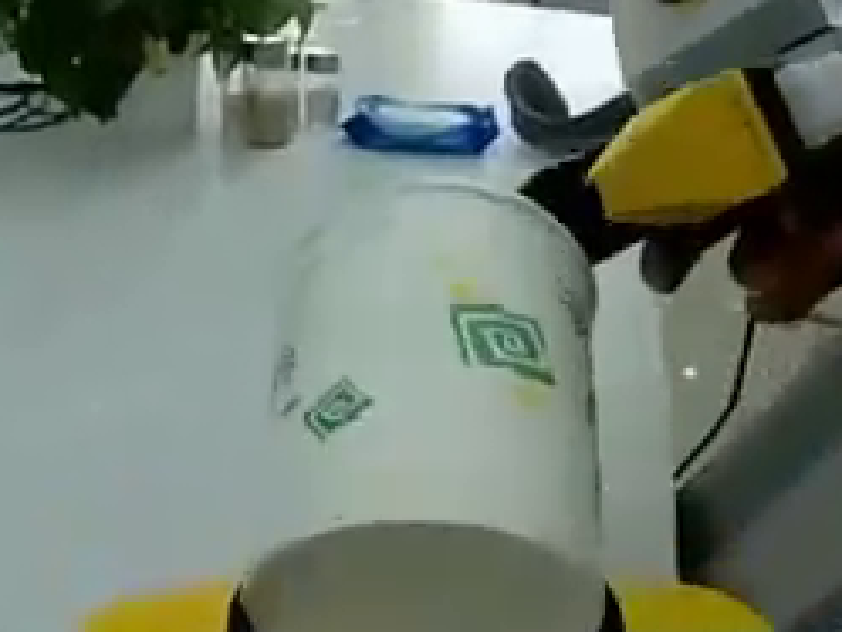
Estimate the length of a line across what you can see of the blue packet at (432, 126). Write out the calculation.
Actual size ≈ 17.6 cm
Endpoints: (346, 121), (498, 131)
Size in the image = √((498 - 346)² + (131 - 121)²) = 152 px
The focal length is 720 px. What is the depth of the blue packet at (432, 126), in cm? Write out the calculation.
Depth = focal length × actual size / size in the image = 720 × 17.6 / 152 = 83.4 cm
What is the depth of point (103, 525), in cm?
32.4
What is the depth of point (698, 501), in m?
0.356
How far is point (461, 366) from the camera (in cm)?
10.8
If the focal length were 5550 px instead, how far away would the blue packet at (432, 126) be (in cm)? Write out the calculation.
Depth = focal length × actual size / size in the image = 5550 × 17.6 / 152 = 642.6 cm
